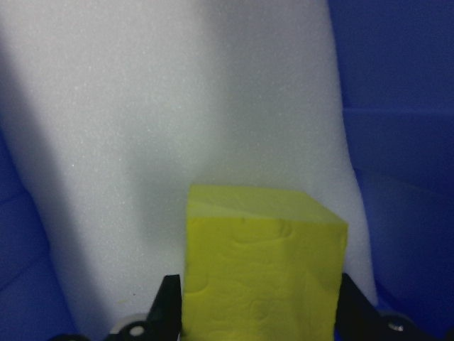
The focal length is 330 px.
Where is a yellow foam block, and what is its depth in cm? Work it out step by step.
Position in the image: (265, 251)
Edge pixels: (186, 262), (341, 270)
Size in pixels = √((341 - 186)² + (270 - 262)²) = 155 px
True size ≈ 5.7 cm
Distance = focal length × true size / size in pixels = 330 × 5.7 / 155 = 12.1 cm
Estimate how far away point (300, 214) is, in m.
0.129
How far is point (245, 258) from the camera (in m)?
0.118
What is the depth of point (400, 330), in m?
0.103
